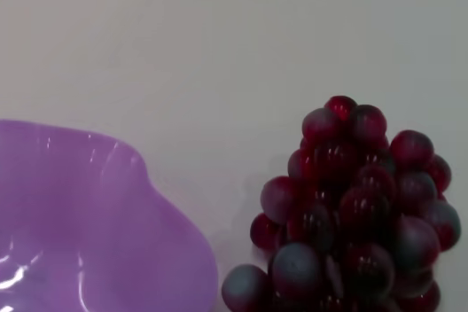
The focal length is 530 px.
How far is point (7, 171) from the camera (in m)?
0.259
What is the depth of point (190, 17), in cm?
42.3
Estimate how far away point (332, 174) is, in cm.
21.8
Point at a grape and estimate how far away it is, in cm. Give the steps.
Location: (246, 290)
Endpoints: (222, 290), (270, 290)
Apparent size = 270 − 222 = 48 px
Physical size ≈ 1.9 cm
Distance = focal length × physical size ÷ apparent size = 530 × 1.9 ÷ 48 = 21.0 cm
